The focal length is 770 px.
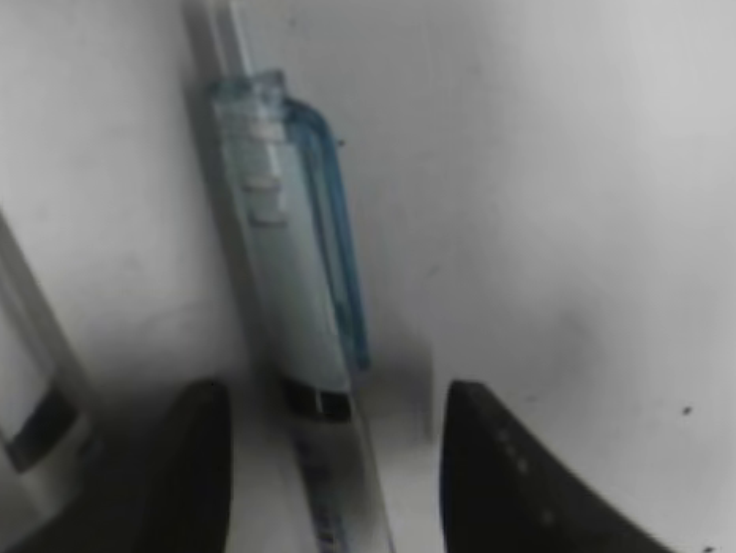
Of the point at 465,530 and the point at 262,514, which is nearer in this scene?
the point at 465,530

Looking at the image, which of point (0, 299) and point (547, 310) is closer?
point (0, 299)

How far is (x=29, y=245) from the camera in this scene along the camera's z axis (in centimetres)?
11.0

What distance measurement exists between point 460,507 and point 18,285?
7.0 centimetres

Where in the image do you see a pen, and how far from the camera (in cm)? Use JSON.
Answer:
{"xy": [294, 304], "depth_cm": 11.7}

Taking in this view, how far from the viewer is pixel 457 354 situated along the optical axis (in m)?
0.136

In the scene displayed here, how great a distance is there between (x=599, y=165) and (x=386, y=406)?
0.054 m

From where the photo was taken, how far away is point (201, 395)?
110mm

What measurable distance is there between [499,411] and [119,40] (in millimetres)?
72

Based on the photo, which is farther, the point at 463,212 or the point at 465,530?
the point at 463,212

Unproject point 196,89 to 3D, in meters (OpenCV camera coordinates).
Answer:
(-0.024, -0.026, 0.107)

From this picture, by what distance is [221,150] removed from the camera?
0.360 ft

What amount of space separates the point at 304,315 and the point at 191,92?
3.7 cm

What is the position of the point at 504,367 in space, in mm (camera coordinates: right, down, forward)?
(24, 16, 140)

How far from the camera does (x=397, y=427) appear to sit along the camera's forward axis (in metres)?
0.139

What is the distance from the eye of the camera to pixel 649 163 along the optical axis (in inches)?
5.20

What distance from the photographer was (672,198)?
0.445 feet

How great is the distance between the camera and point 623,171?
0.131m
